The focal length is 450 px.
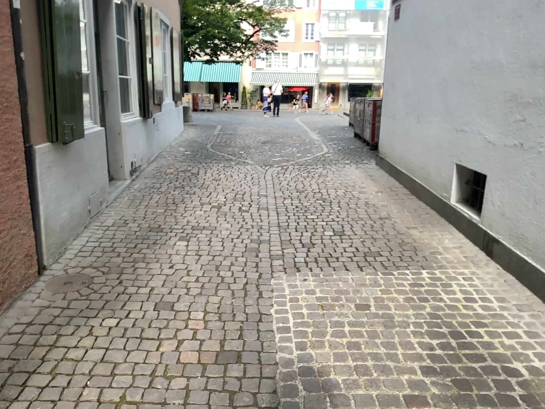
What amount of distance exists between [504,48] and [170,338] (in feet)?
10.3

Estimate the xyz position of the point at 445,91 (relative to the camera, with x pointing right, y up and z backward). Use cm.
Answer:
(176, 112, -450)

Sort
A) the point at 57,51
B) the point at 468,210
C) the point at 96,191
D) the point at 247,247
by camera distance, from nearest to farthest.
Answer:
the point at 57,51 < the point at 247,247 < the point at 468,210 < the point at 96,191

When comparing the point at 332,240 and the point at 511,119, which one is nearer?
the point at 511,119

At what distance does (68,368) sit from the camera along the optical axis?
7.11ft

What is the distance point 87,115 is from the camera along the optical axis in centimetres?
433

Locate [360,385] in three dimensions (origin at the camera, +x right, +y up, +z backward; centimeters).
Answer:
(43, -84, -211)

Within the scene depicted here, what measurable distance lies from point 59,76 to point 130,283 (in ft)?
5.13

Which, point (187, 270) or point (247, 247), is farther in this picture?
point (247, 247)

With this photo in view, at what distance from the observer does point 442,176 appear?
4496mm

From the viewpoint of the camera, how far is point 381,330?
2551 mm

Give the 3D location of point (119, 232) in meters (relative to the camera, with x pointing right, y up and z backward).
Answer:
(-1.30, -0.24, -3.97)

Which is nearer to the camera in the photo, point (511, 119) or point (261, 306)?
point (261, 306)

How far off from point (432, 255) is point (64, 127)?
2.99 meters

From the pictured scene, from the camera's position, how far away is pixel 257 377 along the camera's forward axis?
2.17 m

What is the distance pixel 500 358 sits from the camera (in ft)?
7.58

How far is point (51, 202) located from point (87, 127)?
1.23 metres

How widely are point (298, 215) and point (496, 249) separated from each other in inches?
73.4

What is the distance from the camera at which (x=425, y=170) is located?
4961mm

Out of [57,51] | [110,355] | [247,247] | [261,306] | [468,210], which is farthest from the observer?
[468,210]

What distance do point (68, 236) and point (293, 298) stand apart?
195 cm

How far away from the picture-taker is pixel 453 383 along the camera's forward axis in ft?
6.95

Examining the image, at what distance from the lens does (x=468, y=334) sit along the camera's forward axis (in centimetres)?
251
